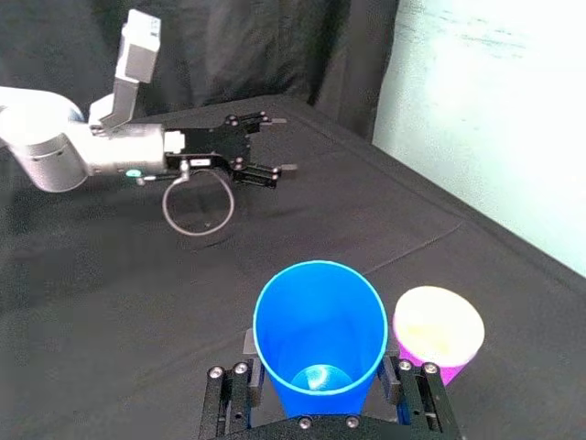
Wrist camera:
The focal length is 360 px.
Which has the lower depth value, the yellow-green cup at [438, 323] or the spot at [438, 260]?
[A] the yellow-green cup at [438, 323]
[B] the spot at [438, 260]
Answer:
A
Quick one: the blue cup at [318, 331] nearer the lens than the spot at [421, 61]?
[A] No
[B] Yes
Answer:
B
Checking: how far is the spot at [163, 62] from my camera right now?
[A] 74 centimeters
[B] 158 centimeters
Answer:
A
Which is the more distant of the spot at [391, 356] and the spot at [66, 399]?
[A] the spot at [66, 399]
[B] the spot at [391, 356]
Answer:
A
Length of the straight line joining the blue cup at [318, 331] and the yellow-green cup at [438, 323]?
[A] 13 centimeters
[B] 18 centimeters
Answer:
A
